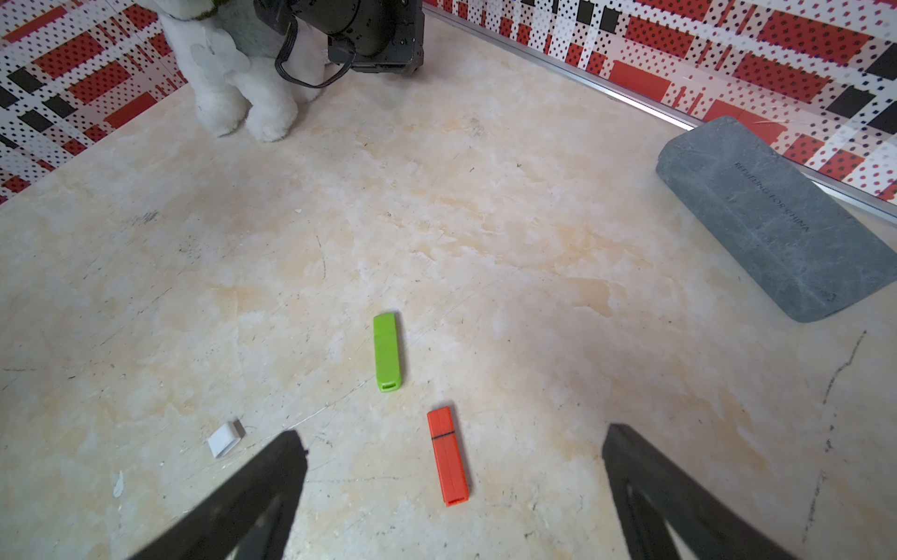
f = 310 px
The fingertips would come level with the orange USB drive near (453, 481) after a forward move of 6.7 cm.
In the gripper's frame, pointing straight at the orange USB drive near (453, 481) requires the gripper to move down.
